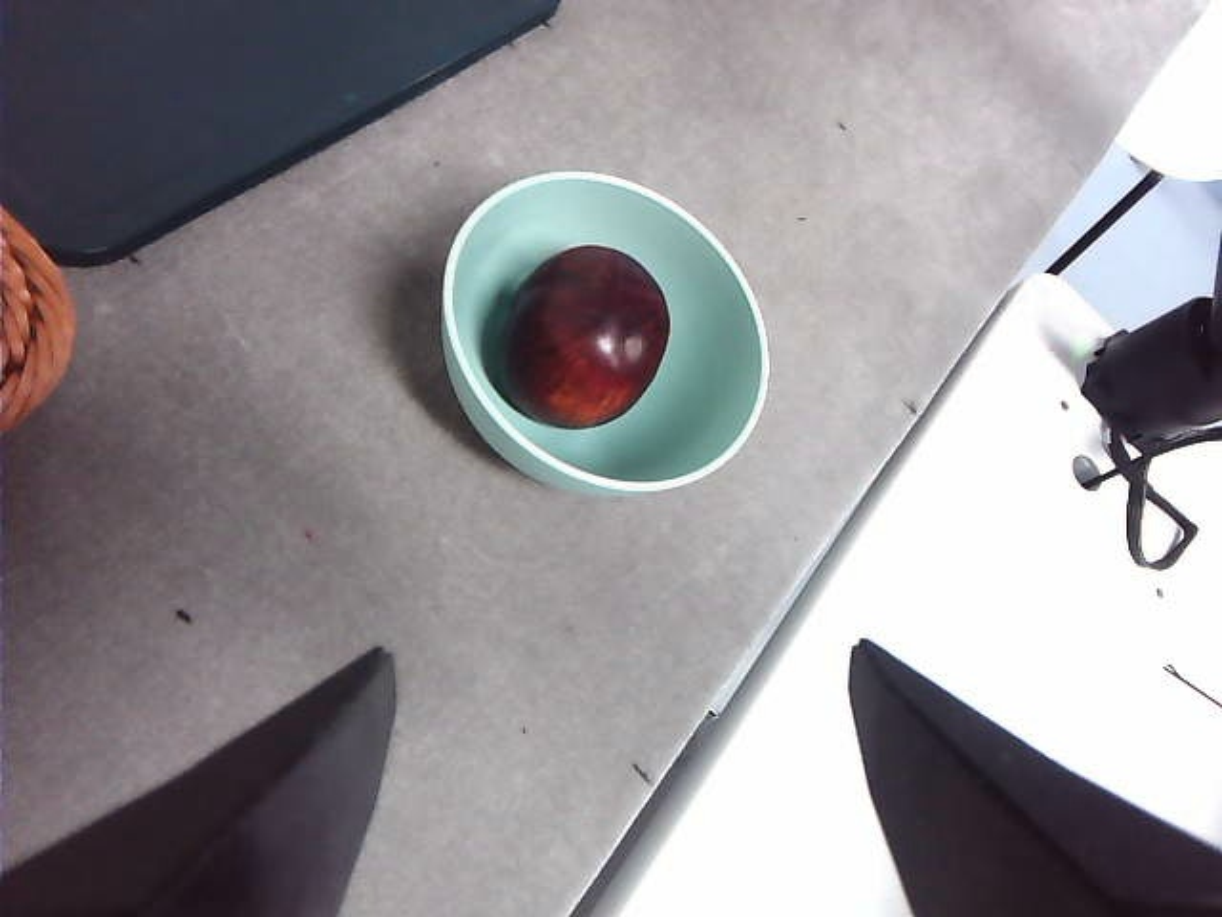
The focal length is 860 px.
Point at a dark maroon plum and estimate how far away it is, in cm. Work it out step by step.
Position in the image: (587, 329)
Edges: (555, 425), (613, 251)
Size in the image = √((613 - 555)² + (425 - 251)²) = 183 px
Actual size ≈ 6.3 cm
Depth = focal length × actual size / size in the image = 860 × 6.3 / 183 = 29.6 cm
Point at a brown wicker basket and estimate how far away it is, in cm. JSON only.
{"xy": [35, 304], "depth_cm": 21.6}
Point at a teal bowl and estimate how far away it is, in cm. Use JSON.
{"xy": [694, 419], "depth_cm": 32.7}
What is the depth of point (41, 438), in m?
0.263
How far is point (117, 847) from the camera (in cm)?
7.5
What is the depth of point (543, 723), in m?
0.297
